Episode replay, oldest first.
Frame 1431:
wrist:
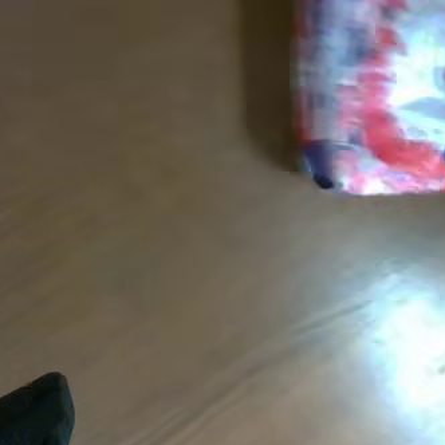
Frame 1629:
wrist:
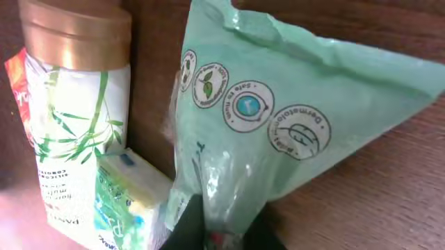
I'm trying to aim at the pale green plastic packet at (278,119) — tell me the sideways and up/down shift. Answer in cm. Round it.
Right 2 cm, up 4 cm
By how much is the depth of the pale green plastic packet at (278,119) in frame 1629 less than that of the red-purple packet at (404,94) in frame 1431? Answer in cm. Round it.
16 cm
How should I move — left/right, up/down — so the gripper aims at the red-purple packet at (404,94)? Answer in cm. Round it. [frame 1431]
Right 6 cm, up 4 cm
